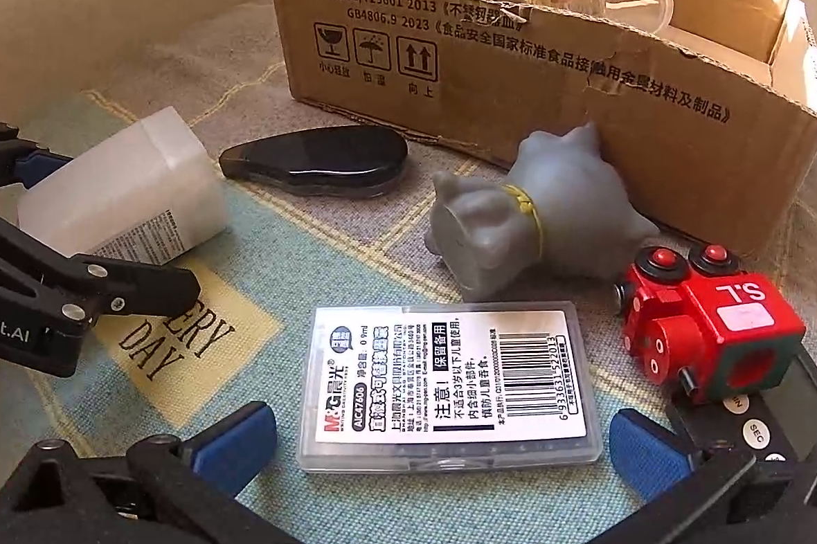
<question>closer to camera: the black oval case or the barcode label?</question>
<answer>the barcode label</answer>
<question>Give me the depth of the red toy train.</question>
<answer>13.6cm</answer>
<question>What's the distance to the black timer from the camera position?</question>
<answer>14.3cm</answer>
